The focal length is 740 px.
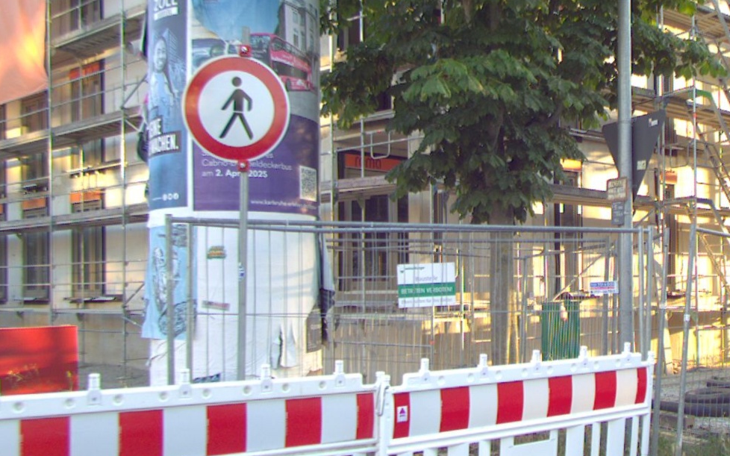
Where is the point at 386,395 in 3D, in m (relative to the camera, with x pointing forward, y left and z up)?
(12.32, -0.38, -2.70)

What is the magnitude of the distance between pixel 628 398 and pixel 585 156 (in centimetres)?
367

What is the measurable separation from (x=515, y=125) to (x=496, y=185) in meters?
0.61

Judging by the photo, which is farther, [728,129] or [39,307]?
[39,307]

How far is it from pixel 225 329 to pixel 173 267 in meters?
0.83

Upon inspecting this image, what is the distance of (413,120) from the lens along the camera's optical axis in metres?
7.68

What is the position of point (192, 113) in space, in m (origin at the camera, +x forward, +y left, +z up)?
(4.43, 0.95, 0.61)

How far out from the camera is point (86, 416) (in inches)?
357

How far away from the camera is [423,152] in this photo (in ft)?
23.3

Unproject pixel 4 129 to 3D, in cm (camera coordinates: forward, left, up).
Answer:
(2311, 1005, 263)

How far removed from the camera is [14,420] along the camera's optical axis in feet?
29.0

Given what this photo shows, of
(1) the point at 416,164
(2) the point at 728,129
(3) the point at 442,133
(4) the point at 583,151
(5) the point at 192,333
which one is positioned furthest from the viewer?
(2) the point at 728,129

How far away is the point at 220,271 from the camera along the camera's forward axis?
5.68 metres

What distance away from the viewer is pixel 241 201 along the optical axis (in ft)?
16.2

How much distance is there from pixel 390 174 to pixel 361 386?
6521 millimetres

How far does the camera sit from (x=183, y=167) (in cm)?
597

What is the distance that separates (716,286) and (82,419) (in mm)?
13650

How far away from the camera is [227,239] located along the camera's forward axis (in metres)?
4.87

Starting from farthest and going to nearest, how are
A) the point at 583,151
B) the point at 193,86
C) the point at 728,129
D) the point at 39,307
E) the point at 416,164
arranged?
the point at 39,307 → the point at 728,129 → the point at 583,151 → the point at 416,164 → the point at 193,86

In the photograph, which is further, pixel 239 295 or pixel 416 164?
pixel 416 164

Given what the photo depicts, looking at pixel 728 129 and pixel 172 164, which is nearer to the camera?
pixel 172 164

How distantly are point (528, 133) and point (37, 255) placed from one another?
17611 mm

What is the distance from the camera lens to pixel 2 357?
10216mm
